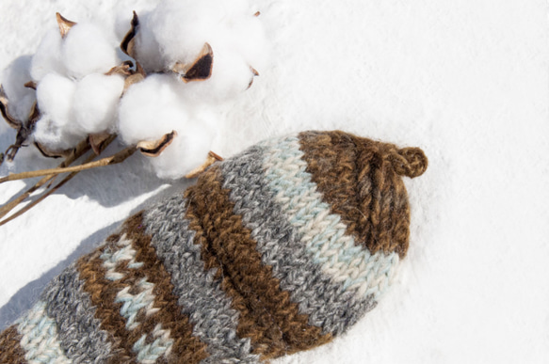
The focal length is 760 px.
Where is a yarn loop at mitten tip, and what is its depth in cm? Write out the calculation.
Pixel: (409, 162)
Edge pixels: (390, 157), (427, 165)
Apparent size = √((427 − 390)² + (165 − 157)²) = 38 px
Real size ≈ 2.0 cm
Distance from the camera = focal length × real size / apparent size = 760 × 2.0 / 38 = 40.0 cm
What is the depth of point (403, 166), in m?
0.403
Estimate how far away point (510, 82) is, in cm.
44.9
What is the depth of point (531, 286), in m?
0.434
